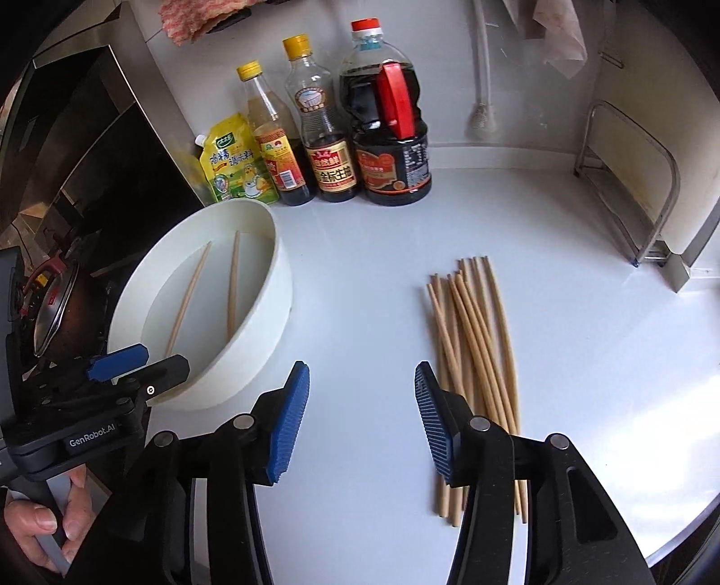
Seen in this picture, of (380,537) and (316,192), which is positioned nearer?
(380,537)

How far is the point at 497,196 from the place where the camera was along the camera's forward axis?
13.63 inches

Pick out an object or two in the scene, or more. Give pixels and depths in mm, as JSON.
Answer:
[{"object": "glossy white countertop", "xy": [563, 342], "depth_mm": 223}]

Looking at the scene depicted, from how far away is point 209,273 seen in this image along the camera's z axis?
34.7cm

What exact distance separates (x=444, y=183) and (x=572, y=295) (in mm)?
249

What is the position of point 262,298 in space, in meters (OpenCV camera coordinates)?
(-0.084, -0.007, 0.223)

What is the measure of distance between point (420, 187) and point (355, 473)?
349 mm

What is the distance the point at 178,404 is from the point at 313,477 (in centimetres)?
14.2

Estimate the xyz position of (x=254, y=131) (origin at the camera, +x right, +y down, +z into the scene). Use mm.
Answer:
(-152, -246, 311)

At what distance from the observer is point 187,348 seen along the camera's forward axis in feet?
0.94

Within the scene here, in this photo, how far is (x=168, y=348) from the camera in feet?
0.95

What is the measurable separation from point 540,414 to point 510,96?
0.42 meters

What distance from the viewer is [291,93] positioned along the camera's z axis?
26.3 centimetres

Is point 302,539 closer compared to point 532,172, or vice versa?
point 302,539

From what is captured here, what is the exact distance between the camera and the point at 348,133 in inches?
12.67

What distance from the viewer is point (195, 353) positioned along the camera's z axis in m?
0.28

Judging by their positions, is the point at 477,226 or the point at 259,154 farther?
the point at 259,154

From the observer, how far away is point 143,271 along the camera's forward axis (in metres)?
0.33
